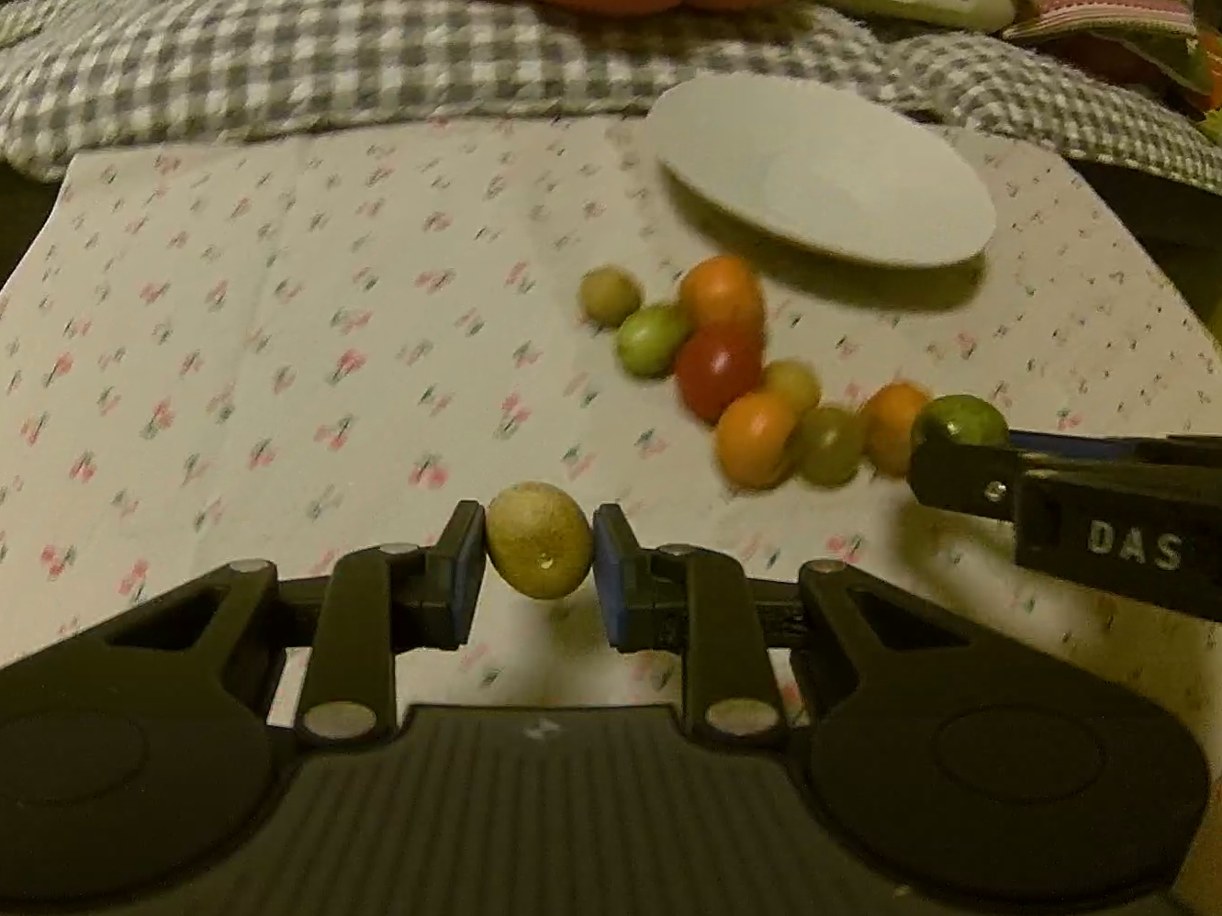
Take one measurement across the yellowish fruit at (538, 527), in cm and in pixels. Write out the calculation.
True span ≈ 2.6 cm
Edges: (532, 482), (548, 600)
Span in the image = √((548 - 532)² + (600 - 482)²) = 119 px
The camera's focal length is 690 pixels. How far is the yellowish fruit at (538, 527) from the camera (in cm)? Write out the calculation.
Distance from the camera = focal length × true span / span in the image = 690 × 2.6 / 119 = 15.1 cm
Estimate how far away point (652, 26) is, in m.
0.457
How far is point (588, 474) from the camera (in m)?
0.251
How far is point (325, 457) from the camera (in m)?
0.254
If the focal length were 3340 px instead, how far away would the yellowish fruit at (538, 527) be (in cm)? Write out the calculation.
Distance from the camera = focal length × true span / span in the image = 3340 × 2.6 / 119 = 73.0 cm
